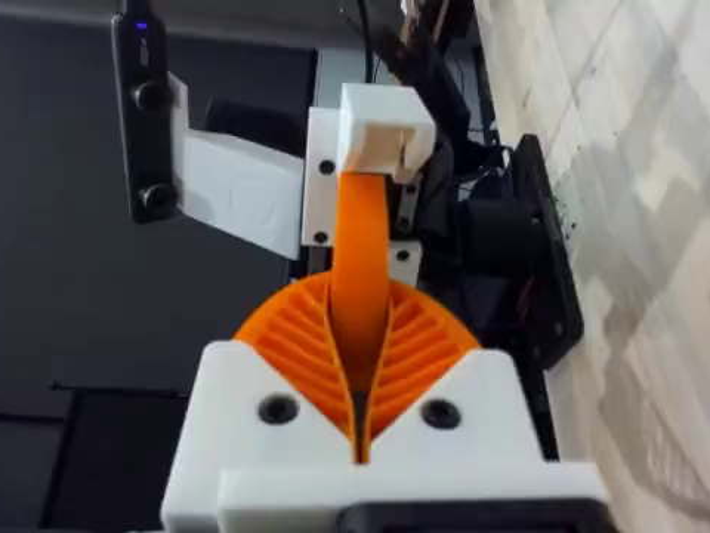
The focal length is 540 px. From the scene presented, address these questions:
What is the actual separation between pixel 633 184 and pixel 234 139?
0.799 feet

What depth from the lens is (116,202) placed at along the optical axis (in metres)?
2.532

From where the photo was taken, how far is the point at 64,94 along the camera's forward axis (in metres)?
2.834

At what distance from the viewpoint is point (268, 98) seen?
2.989 metres

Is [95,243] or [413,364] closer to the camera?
[413,364]

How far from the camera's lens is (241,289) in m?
2.357

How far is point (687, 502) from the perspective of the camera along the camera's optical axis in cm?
26.8

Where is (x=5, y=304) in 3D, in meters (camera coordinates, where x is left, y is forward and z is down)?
(1.479, 2.247, 0.159)

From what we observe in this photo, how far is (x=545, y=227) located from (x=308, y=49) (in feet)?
10.211

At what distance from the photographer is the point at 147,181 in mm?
327

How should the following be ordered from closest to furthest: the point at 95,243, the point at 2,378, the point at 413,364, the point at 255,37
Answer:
the point at 413,364
the point at 2,378
the point at 95,243
the point at 255,37

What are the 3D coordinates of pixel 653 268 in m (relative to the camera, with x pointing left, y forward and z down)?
(-0.169, 0.311, 0.001)

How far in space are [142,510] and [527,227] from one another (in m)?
1.867

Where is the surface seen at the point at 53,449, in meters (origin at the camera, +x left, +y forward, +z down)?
(1.116, 1.983, 0.678)

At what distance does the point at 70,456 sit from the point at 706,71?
2.166 meters

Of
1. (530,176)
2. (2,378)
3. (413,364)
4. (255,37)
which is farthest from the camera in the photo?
(255,37)

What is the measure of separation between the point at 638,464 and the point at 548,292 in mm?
141

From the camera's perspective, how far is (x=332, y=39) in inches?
129.05

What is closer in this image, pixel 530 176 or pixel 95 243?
pixel 530 176

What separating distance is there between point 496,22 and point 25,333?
2.250 m

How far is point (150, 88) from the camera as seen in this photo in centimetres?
29.8

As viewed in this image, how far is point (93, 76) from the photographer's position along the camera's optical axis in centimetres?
291.7

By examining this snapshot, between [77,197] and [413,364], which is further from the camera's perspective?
[77,197]
